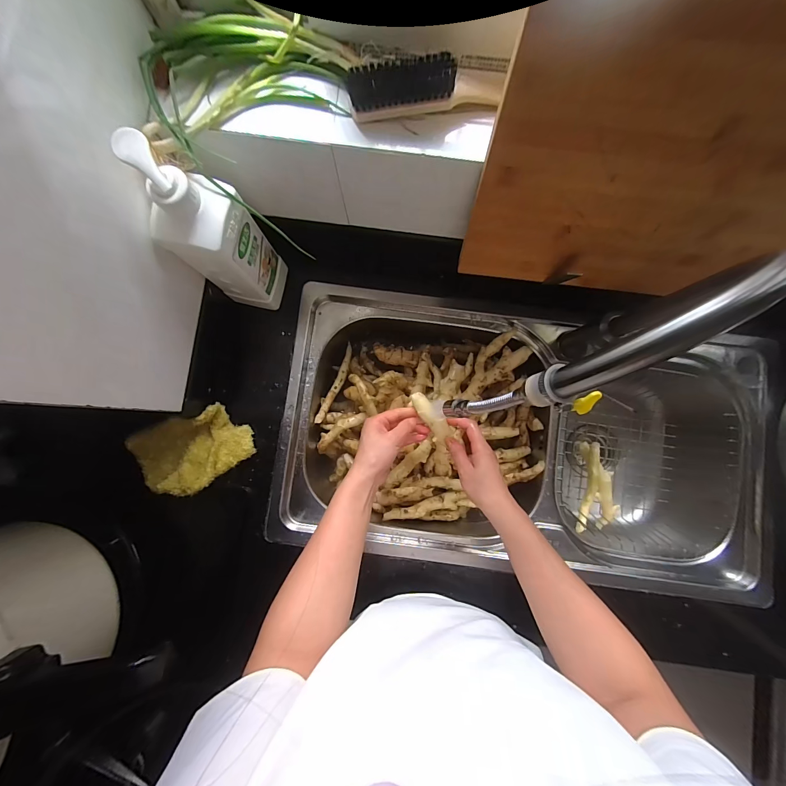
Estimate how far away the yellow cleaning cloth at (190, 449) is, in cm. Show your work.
Edge pixels: (143, 479), (250, 426)
True span ≈ 17.7 cm
Span in the image = √((250 - 143)² + (479 - 426)²) = 119 px
Focal length ≈ 350 px
Distance from the camera = focal length · true span / span in the image = 350 · 17.7 / 119 = 52.1 cm
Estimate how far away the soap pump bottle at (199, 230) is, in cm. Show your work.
Edge pixels: (110, 144), (287, 274)
True span ≈ 26.3 cm
Span in the image = √((287 - 110)² + (274 - 144)²) = 220 px
Distance from the camera = focal length · true span / span in the image = 350 · 26.3 / 220 = 41.8 cm
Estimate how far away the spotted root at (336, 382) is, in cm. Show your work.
Edge pixels: (352, 348), (316, 424)
True span ≈ 15.2 cm
Span in the image = √((352 - 316)² + (424 - 348)²) = 84 px
Distance from the camera = focal length · true span / span in the image = 350 · 15.2 / 84 = 63.3 cm
